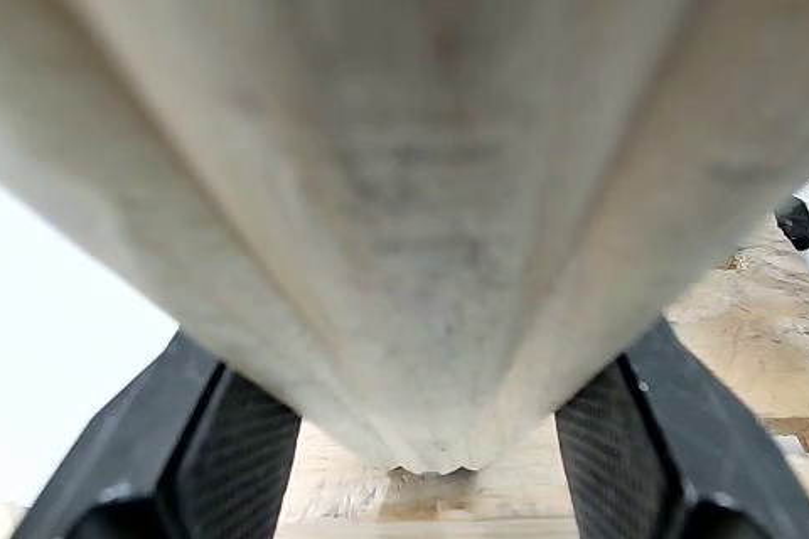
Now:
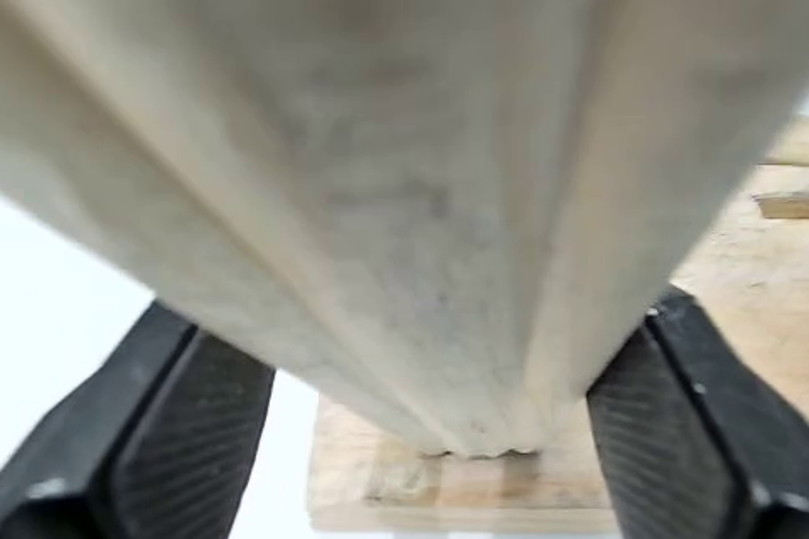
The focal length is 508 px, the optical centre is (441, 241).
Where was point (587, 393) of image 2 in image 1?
on the gripper
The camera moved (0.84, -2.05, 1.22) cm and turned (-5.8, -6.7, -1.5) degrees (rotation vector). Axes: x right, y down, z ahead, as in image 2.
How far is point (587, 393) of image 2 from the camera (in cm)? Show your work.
Same point in image 1: it moves with the camera, so can't triangulate
Estimated depth ≈ 8.3 cm
